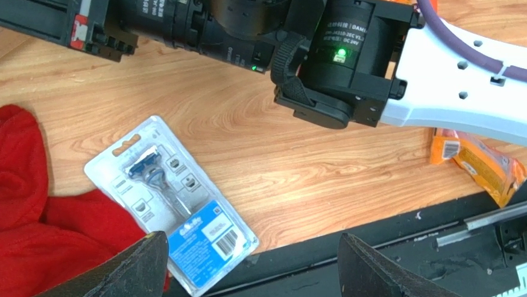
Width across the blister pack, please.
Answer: 9.4 centimeters
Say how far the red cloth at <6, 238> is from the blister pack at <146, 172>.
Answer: 14.9 centimeters
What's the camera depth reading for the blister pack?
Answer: 43.8 centimeters
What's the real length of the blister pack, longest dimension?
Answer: 19.6 centimeters
